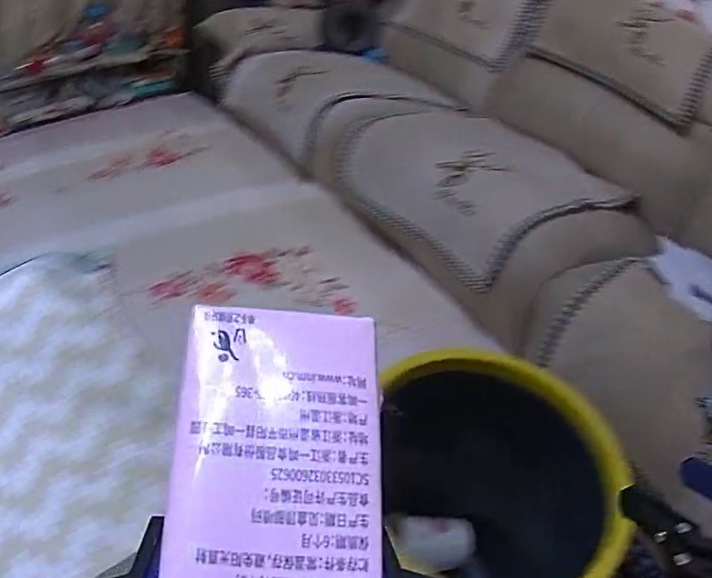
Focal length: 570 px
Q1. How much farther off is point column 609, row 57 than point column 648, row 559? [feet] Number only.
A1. 1.6

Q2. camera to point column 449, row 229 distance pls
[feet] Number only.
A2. 4.1

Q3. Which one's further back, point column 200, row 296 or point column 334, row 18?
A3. point column 334, row 18

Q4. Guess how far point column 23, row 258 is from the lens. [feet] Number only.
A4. 4.2

